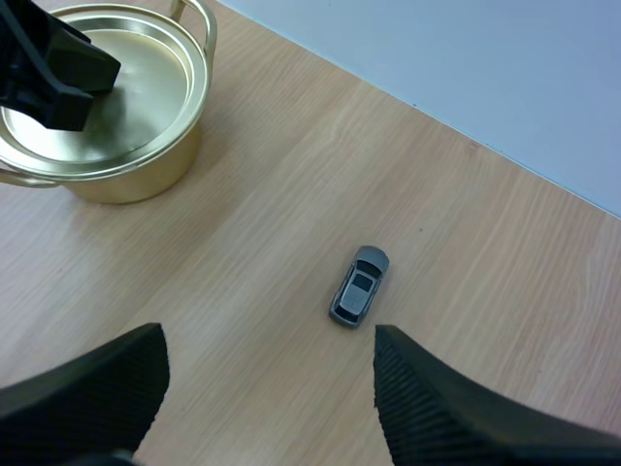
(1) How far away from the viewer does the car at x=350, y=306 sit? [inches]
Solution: 10.6 inches
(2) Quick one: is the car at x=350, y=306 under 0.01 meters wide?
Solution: no
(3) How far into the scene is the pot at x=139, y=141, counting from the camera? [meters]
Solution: 0.265 meters
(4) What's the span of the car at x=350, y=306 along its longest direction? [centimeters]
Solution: 6.6 centimeters
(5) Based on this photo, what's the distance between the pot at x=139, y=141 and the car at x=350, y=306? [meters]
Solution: 0.191 meters
